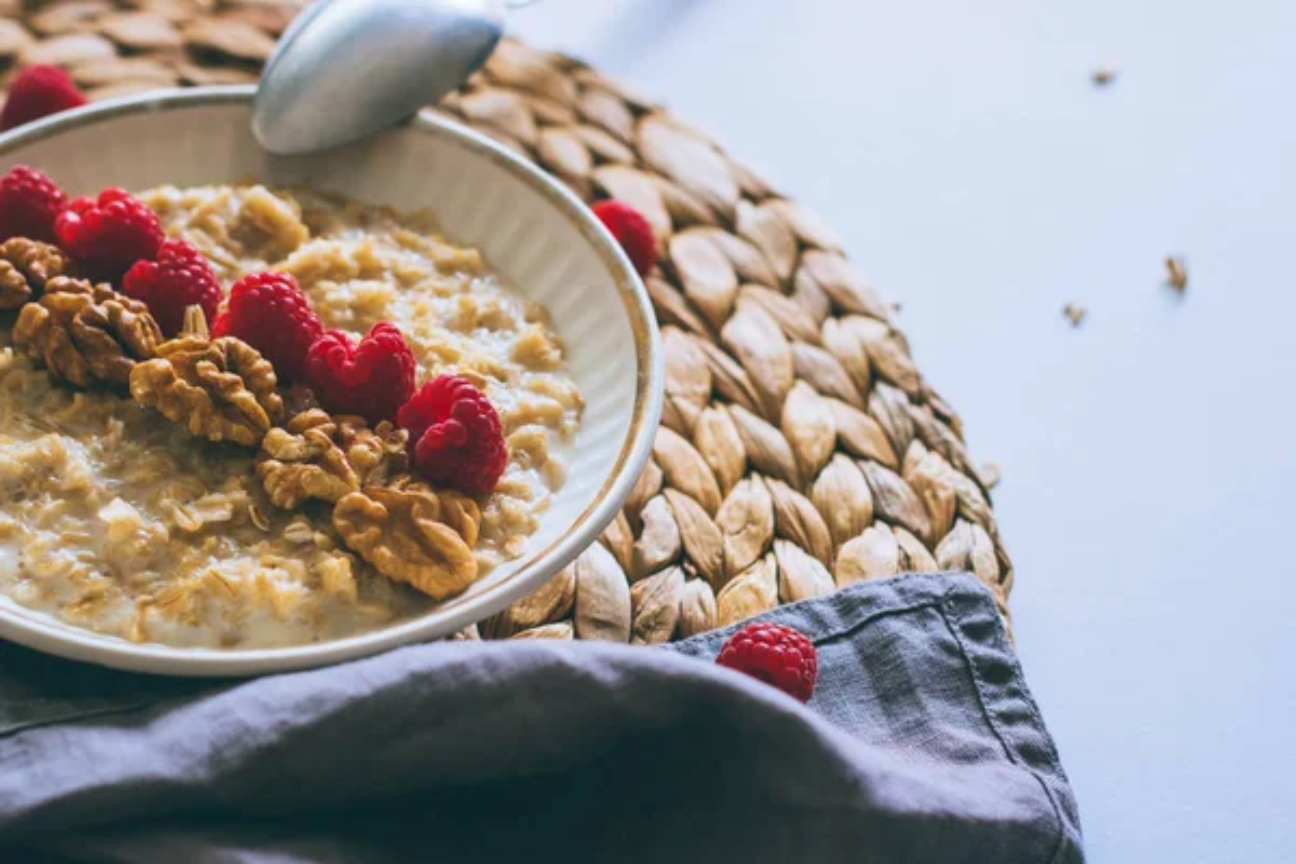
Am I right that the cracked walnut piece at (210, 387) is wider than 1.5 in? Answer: No
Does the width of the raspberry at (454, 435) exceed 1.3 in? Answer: No
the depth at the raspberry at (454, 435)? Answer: 16.7 in
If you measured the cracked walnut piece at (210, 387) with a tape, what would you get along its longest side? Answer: 1.1 in
